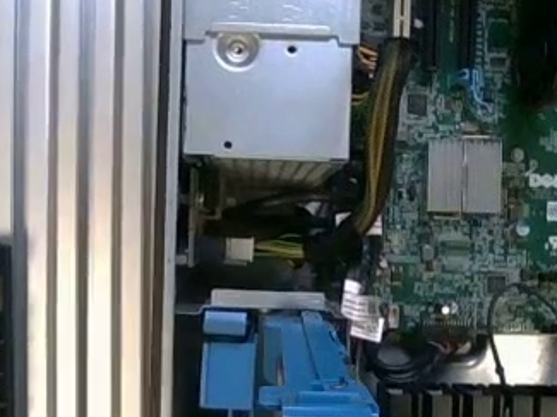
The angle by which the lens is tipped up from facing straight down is 4 degrees.
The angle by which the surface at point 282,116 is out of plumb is 89 degrees.
